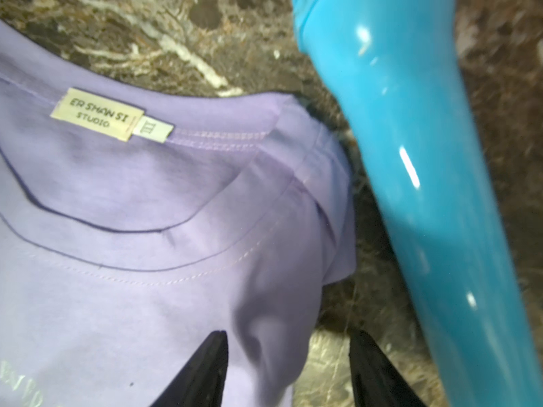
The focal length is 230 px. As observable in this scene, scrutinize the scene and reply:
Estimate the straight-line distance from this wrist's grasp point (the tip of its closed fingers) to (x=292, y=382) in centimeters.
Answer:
3.0

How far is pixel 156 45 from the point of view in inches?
4.51

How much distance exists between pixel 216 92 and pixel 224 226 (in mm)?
59

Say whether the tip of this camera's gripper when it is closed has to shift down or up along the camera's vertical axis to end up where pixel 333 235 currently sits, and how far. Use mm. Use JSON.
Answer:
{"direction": "up", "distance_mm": 39}

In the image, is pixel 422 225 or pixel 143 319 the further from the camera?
pixel 143 319

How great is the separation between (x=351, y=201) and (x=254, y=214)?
0.045 metres

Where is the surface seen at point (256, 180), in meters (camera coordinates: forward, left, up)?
(0.104, 0.007, 0.009)

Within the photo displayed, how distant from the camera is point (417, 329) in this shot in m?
0.103

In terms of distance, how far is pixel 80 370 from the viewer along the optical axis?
115 millimetres

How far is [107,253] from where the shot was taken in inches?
4.32

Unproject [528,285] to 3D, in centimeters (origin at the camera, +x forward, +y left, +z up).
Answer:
(9.4, -11.5, -3.4)

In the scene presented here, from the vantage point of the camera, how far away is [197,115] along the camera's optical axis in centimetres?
11.2

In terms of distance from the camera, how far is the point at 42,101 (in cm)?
12.0

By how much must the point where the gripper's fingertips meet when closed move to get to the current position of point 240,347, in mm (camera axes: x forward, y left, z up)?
(11, 21, -9)

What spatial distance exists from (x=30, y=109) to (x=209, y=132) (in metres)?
0.090

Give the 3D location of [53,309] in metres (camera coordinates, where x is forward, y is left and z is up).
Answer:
(0.116, 0.105, -0.048)

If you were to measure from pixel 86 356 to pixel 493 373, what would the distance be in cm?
17.0

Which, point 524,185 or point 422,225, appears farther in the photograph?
point 524,185

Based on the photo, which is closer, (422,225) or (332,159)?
(422,225)

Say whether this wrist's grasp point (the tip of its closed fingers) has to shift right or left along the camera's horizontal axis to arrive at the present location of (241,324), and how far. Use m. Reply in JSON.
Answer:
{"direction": "left", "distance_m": 0.020}

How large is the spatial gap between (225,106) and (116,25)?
66 mm

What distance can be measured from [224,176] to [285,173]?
1.11 inches

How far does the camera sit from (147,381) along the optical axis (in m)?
0.112

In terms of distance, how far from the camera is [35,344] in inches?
4.63

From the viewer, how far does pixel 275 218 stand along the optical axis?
3.99 inches
